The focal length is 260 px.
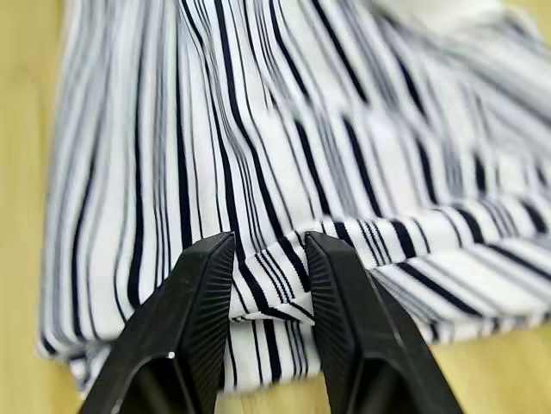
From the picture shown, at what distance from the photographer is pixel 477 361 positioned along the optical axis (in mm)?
98

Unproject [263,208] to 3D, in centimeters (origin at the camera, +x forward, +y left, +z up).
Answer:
(11.8, 0.5, 0.6)

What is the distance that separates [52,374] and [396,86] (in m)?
0.201

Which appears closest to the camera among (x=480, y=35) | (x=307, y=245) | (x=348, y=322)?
(x=348, y=322)

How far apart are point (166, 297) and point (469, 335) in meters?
0.108

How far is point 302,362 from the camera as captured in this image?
0.093 m

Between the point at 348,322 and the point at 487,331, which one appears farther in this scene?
the point at 487,331

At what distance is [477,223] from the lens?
4.13 inches

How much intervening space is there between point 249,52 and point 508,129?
0.137 m

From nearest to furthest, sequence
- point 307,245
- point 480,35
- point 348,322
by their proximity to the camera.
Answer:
point 348,322 → point 307,245 → point 480,35

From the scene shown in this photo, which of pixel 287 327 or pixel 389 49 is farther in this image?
pixel 389 49

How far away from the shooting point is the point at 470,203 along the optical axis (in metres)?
0.109

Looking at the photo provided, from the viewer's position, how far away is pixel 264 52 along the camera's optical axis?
149 millimetres

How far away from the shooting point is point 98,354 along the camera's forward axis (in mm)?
102

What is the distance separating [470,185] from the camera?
0.370ft

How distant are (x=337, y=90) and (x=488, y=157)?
0.252ft

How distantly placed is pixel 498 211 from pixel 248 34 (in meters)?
0.158

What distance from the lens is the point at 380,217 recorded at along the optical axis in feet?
0.364

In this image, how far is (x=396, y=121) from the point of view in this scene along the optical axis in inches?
4.96

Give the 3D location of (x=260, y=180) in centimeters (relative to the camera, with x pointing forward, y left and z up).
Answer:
(12.3, 0.7, 1.9)

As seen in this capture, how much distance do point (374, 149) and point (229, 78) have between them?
0.089 meters

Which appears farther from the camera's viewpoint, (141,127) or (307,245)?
(141,127)

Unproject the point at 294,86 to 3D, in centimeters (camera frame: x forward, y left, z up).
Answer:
(14.0, -1.0, 7.2)
